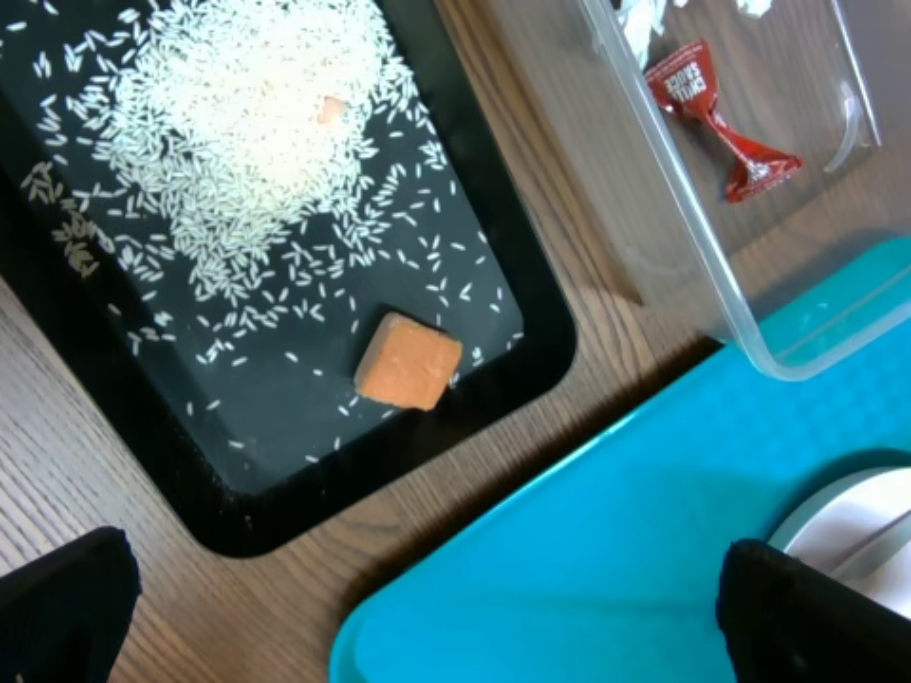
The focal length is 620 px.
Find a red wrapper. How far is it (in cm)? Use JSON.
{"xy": [682, 78], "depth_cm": 27.8}
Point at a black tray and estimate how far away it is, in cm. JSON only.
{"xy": [260, 463], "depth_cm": 29.3}
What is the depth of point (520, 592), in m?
0.340
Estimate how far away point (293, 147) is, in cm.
26.5
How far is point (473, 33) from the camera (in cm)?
27.4
